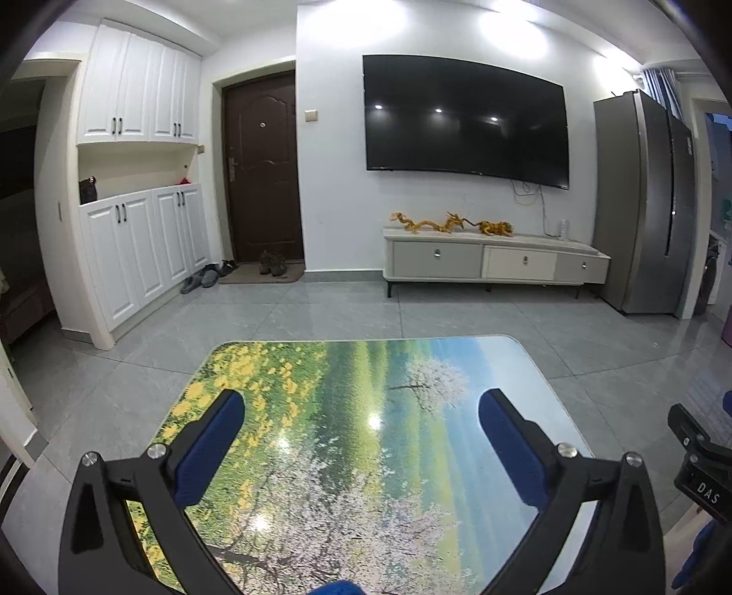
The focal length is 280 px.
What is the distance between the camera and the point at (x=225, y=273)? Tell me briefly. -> Roughly 8.0 feet.
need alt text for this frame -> Wide-angle view of a living room with black gripper jaws over a table printed with blossoming trees and yellow flowers.
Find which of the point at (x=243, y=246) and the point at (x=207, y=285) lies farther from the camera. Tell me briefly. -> The point at (x=243, y=246), by depth.
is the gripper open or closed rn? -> Open, jaws apart
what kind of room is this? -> It's a home living area with a grey tiled floor, white walls and a wall-mounted TV.
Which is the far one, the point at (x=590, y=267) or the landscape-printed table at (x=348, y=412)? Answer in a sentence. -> The point at (x=590, y=267), it's more distant.
